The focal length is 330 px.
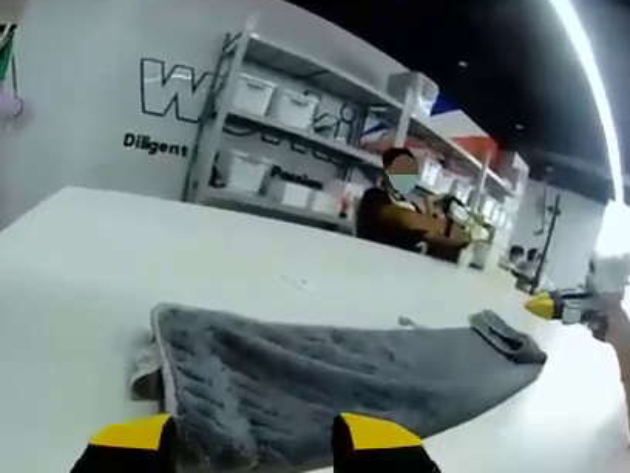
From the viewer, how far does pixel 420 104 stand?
9.379 ft

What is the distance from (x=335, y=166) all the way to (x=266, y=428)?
3191mm

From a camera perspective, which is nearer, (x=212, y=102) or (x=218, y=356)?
(x=218, y=356)

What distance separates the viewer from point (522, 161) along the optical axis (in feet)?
15.823

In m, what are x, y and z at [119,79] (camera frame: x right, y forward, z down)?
(-1.408, 1.980, -1.265)

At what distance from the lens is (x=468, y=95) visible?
12.009 ft

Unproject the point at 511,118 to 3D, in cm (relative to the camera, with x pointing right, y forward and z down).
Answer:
(281.4, 377.7, -169.1)

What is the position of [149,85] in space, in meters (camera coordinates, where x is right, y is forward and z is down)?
(-1.221, 2.133, -1.225)

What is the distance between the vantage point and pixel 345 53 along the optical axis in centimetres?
294.5

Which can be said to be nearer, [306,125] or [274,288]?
[274,288]

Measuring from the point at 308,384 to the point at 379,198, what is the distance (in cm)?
172.4

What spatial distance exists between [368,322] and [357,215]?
158.3 cm

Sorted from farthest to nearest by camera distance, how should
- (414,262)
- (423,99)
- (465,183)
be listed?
(465,183)
(423,99)
(414,262)

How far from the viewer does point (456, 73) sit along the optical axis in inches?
127.90

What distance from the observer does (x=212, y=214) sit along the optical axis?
2.917 feet

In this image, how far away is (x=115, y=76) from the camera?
194.6cm

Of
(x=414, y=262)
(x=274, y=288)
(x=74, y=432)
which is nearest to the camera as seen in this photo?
(x=74, y=432)

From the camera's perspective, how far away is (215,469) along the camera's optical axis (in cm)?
14.1

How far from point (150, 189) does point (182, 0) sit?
65.39 inches

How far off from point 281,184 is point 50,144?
72.39 inches

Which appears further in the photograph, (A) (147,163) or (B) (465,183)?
(B) (465,183)

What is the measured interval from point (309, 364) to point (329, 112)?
3106 mm

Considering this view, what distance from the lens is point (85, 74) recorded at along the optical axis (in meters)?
1.794
